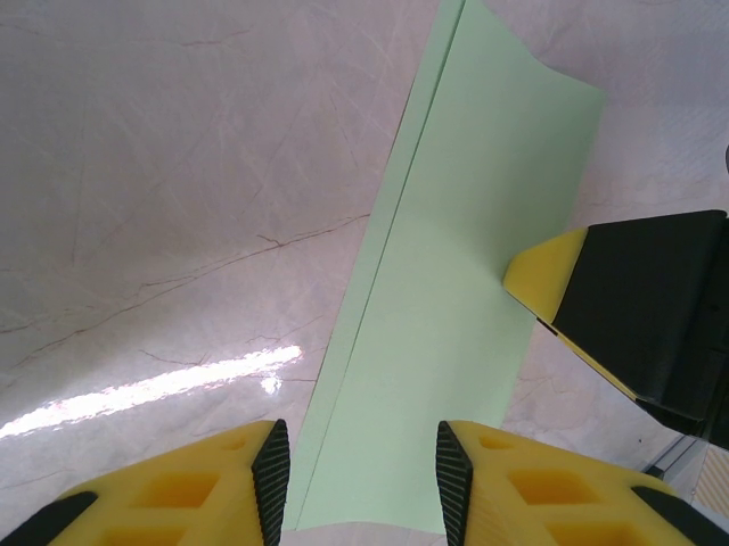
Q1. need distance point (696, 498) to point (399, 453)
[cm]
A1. I'd say 65.4 centimetres.

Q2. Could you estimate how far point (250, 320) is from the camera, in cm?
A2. Roughly 12.9 centimetres from the viewpoint.

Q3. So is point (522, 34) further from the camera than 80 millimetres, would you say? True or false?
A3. true

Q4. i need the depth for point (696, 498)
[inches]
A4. Somewhere near 23.8 inches.

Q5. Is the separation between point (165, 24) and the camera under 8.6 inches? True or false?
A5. true

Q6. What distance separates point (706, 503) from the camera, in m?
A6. I'd estimate 0.600 metres.

